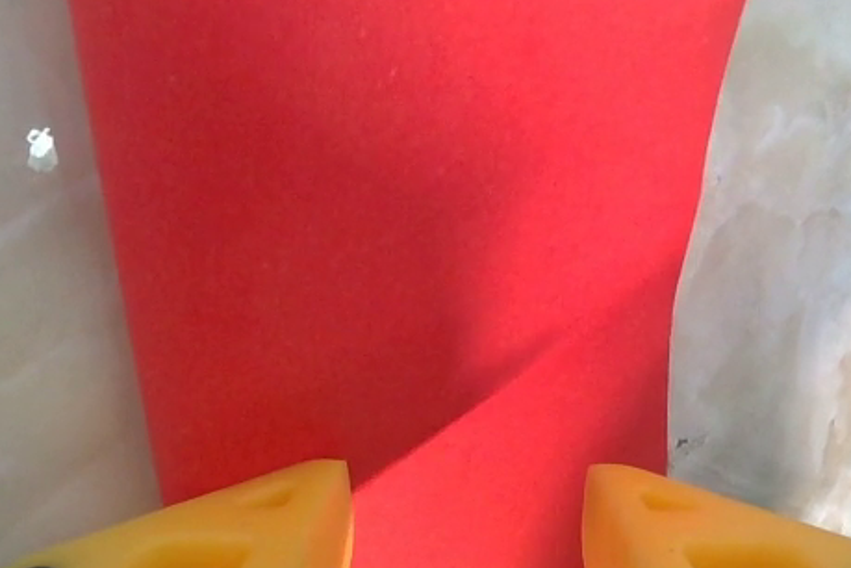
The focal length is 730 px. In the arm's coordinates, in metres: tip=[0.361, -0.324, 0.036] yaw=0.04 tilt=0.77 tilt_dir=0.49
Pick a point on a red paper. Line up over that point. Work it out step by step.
Red paper: pixel (406, 28)
Spot straight below the gripper: (425, 472)
Offset right in the image ≈ -0.005 m
Offset up in the image ≈ 0.058 m
Image right, in the arm's axes = (cos(yaw), sin(yaw)) = (cos(0.04), sin(0.04)) = (0.999, 0.040)
Image up, in the arm's axes = (-sin(yaw), cos(yaw)) = (-0.040, 0.999)
Move = offset right × image right + offset up × image up = -0.005 × (0.999, 0.040) + 0.058 × (-0.040, 0.999) = (-0.007, 0.058) m
New position = tip + move = (0.361, -0.324) + (-0.007, 0.058) = (0.354, -0.266) m
Length of the move = √((-0.007)² + 0.058²) = 0.058 m
Lined up already (within 0.02 m)? 0.058 ≥ 0.02, so no
